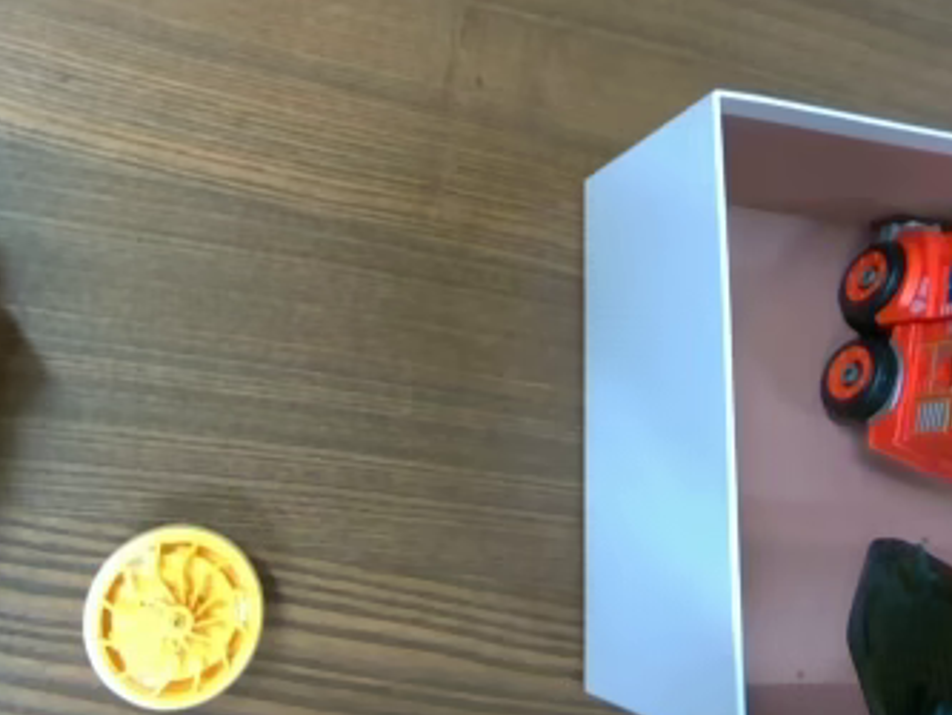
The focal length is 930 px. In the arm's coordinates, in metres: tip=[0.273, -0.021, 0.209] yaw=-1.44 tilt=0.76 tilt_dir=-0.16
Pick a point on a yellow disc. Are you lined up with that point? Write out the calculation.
Yellow disc: pixel (172, 613)
Spot straight below the gripper: (227, 533)
Gap right in the picture ≈ -0.017 m
Gap up in the picture ≈ -0.022 m
Picture right, in the arm's axes = (cos(yaw), sin(yaw)) = (cos(-1.44), sin(-1.44)) = (0.130, -0.991)
Picture up, in the arm's axes = (-sin(yaw), cos(yaw)) = (0.991, 0.130)
Move = gap right × picture right + gap up × picture up = -0.017 × (0.130, -0.991) + (-0.022) × (0.991, 0.130) = (-0.024, 0.014) m
Target = tip + move = (0.273, -0.021) + (-0.024, 0.014) = (0.249, -0.007) m
Length of the move = √((-0.024)² + 0.014²) = 0.028 m
Lined up (within 0.02 m)? 0.028 ≥ 0.02, so no
